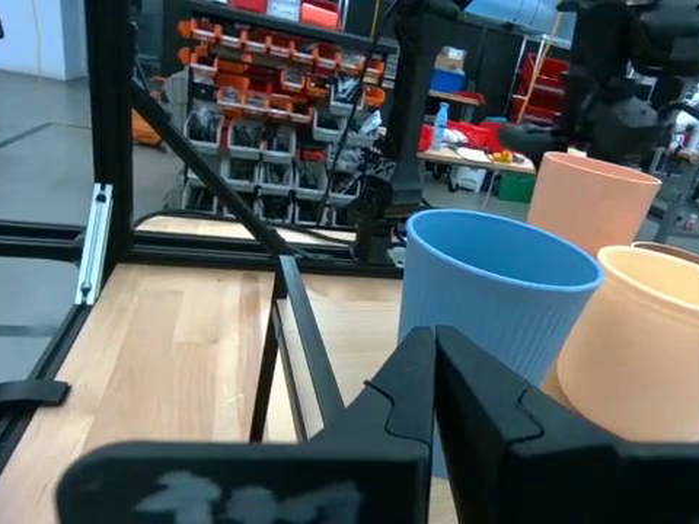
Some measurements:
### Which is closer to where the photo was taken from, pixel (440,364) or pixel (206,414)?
Pixel (440,364)

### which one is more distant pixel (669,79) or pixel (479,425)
Pixel (669,79)

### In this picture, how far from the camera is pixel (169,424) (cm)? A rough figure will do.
About 41 cm

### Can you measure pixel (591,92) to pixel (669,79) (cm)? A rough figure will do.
About 6 cm

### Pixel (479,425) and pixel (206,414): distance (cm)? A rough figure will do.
About 40 cm

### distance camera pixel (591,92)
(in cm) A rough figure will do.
About 43 cm

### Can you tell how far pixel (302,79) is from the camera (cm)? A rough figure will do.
About 219 cm

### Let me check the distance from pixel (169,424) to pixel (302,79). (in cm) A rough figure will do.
About 203 cm

